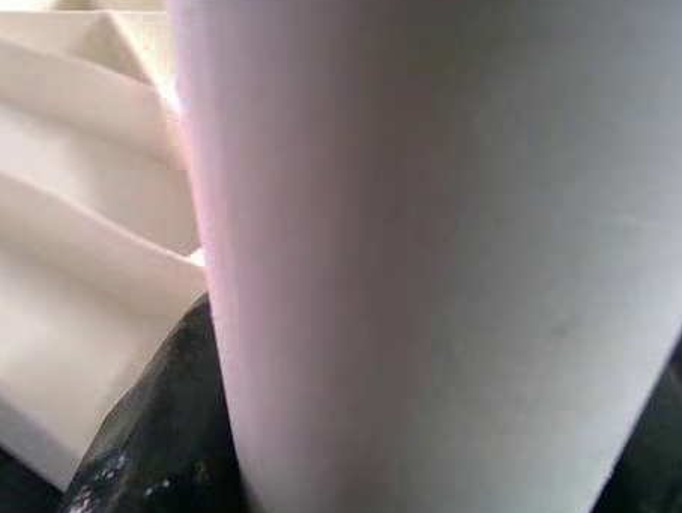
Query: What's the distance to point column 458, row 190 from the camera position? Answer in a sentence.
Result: The camera is 46 millimetres from point column 458, row 190.
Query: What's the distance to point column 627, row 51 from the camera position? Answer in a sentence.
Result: The camera is 41 millimetres from point column 627, row 51.
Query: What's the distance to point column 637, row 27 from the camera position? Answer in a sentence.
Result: The camera is 40 millimetres from point column 637, row 27.
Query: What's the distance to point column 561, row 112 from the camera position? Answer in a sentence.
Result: The camera is 43 millimetres from point column 561, row 112.
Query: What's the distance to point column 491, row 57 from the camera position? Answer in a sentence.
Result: The camera is 41 millimetres from point column 491, row 57.
